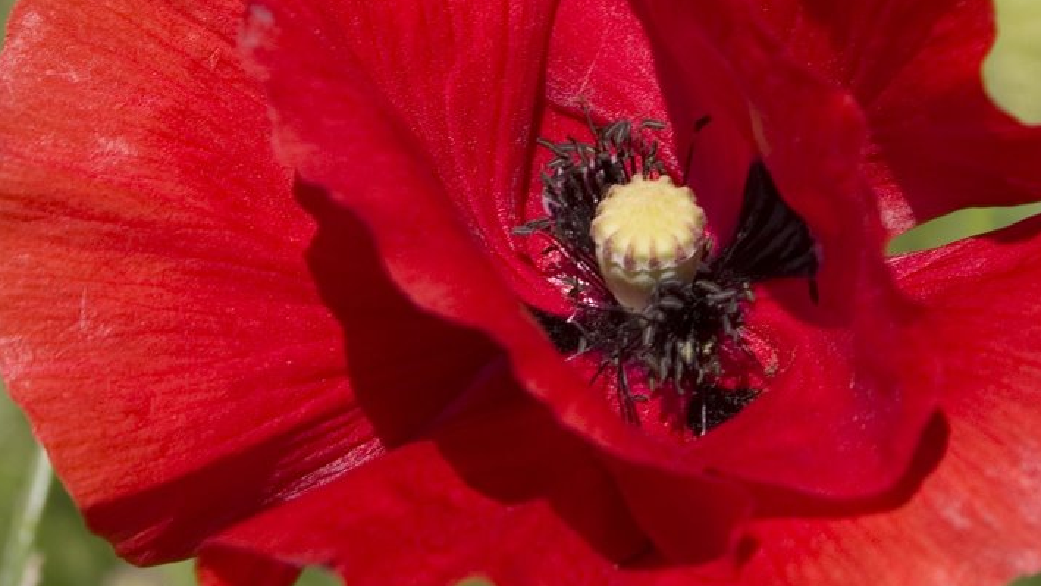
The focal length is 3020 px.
(1) would the dark stamen cluster be more than 2 inches across
Answer yes or no.
Solution: no
